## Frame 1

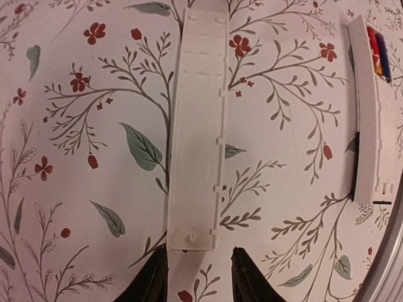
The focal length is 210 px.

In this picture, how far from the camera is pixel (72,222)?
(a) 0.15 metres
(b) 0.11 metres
b
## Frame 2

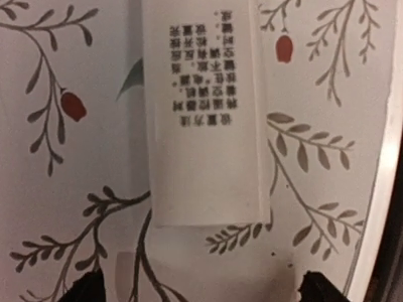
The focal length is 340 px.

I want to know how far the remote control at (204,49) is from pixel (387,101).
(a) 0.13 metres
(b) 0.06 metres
b
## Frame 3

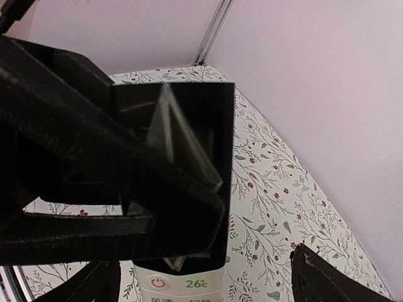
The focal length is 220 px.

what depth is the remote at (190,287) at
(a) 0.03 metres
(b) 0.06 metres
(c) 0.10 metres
b
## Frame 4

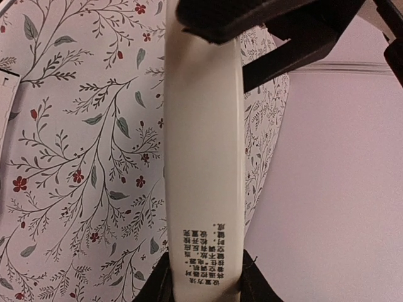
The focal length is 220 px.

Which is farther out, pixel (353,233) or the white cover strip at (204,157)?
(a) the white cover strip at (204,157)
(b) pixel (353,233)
b
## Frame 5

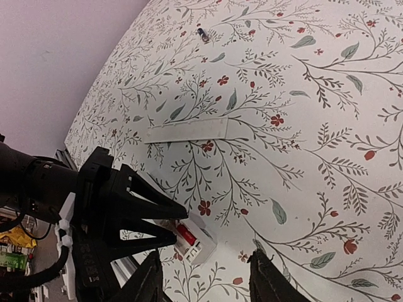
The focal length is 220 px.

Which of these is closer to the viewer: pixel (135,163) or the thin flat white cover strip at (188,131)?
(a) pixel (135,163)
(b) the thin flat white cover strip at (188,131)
b
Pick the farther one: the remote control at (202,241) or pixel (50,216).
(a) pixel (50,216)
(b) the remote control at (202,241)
b
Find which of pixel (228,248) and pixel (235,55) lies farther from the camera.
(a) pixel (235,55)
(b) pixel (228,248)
a
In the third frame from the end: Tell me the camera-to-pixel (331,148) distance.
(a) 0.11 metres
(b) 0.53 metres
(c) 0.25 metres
b
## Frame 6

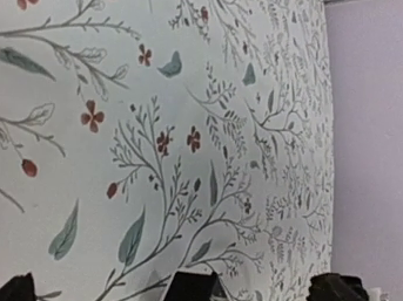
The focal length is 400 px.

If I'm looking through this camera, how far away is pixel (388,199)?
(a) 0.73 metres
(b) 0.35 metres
a
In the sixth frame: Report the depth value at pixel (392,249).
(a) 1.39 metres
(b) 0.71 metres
b
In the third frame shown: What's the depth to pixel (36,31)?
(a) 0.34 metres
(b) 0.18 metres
a
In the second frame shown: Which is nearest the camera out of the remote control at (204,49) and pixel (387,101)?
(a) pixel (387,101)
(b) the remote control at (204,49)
b
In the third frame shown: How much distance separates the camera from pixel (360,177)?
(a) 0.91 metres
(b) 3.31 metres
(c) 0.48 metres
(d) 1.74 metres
c
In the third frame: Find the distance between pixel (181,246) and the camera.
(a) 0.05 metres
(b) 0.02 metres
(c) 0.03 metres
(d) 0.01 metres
a
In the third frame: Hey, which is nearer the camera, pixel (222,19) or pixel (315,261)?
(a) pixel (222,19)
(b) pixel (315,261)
b
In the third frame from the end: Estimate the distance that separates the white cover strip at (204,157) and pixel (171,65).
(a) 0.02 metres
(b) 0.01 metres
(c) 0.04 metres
c
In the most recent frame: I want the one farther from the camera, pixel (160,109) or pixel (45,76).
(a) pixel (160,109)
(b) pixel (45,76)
a
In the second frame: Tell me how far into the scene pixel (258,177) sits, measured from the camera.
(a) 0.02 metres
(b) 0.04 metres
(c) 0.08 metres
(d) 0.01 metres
c
